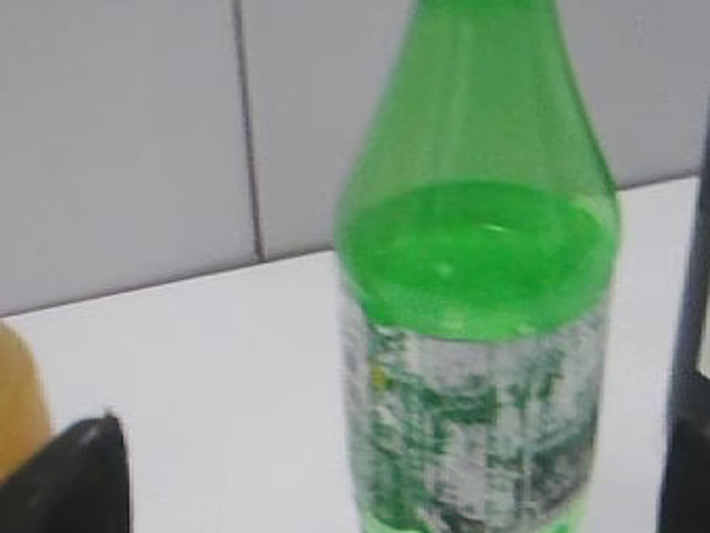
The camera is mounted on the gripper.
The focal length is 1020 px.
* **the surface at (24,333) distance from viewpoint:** 0.421 metres
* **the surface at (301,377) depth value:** 0.392 metres
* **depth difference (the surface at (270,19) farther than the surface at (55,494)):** 0.346 metres
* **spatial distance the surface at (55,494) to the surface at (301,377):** 0.294 metres
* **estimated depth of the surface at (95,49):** 0.431 metres
